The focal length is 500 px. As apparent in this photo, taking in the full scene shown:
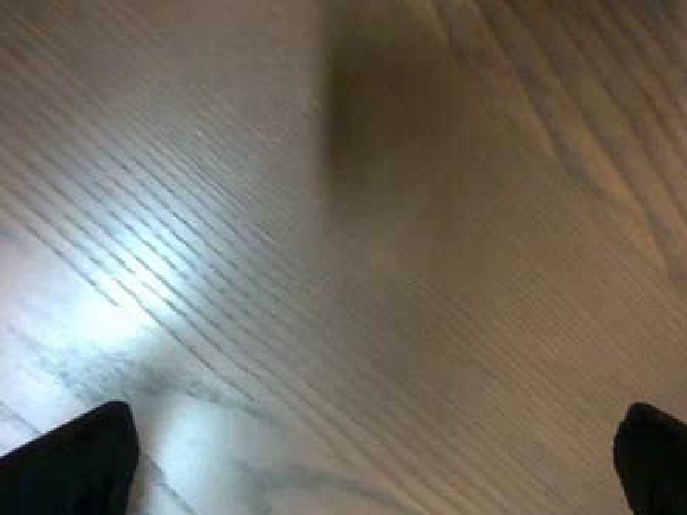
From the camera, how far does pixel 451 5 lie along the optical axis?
0.208 meters

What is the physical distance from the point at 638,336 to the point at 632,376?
0.078ft

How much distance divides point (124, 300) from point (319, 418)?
107 millimetres

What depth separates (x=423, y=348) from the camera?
0.247m

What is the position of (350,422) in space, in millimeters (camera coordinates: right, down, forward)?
(4, 83, 254)

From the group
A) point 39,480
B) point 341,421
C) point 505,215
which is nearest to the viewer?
point 39,480

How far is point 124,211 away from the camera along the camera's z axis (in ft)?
0.716

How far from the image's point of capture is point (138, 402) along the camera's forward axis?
241mm

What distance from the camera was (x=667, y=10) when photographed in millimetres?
215

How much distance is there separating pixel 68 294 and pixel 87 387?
4.5 cm

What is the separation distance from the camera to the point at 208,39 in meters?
0.204

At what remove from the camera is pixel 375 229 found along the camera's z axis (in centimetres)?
23.0

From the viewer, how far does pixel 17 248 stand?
0.718 ft

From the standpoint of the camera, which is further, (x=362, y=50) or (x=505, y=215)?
(x=505, y=215)

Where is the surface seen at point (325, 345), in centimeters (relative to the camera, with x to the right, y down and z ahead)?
(-0.8, 4.2, 24.2)

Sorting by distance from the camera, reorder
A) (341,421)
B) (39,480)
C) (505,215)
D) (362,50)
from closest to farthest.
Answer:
1. (39,480)
2. (362,50)
3. (505,215)
4. (341,421)

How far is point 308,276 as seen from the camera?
0.232 m

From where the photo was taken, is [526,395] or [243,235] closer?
[243,235]

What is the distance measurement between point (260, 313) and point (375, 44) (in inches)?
5.07

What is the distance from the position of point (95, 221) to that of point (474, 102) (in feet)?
0.562

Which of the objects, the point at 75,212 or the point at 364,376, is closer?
the point at 75,212

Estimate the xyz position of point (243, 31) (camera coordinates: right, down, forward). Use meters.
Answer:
(-0.040, -0.091, 0.204)

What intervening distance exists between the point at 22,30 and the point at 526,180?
217 millimetres
